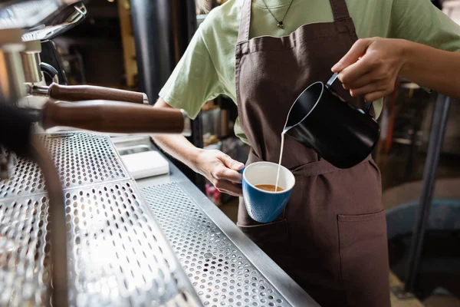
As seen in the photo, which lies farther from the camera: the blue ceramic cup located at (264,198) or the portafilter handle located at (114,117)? The blue ceramic cup lies farther out.
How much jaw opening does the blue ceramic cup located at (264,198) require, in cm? Around 8 centimeters, I'd say.
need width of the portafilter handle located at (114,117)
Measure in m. Somewhere near 0.03 meters.
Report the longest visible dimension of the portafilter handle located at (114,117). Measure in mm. It measures roughly 135 millimeters.
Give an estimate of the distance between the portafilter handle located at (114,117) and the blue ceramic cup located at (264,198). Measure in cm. I'd say 25 centimeters.
